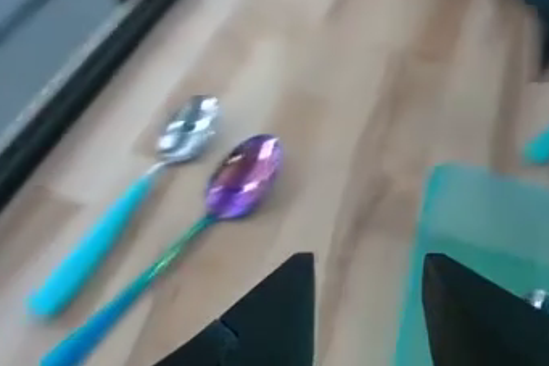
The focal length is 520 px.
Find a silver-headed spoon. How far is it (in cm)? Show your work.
Position in the image: (187, 131)
Opposite edges: (42, 318), (214, 99)
Apparent size = sqrt((214 - 42)^2 + (318 - 99)^2) = 278 px
Real size ≈ 19.1 cm
Distance = focal length * real size / apparent size = 520 * 19.1 / 278 = 35.7 cm
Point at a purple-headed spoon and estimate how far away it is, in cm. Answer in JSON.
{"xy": [242, 178], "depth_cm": 36.3}
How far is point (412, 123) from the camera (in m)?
0.431
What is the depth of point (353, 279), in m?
0.346
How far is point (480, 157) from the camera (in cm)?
41.5
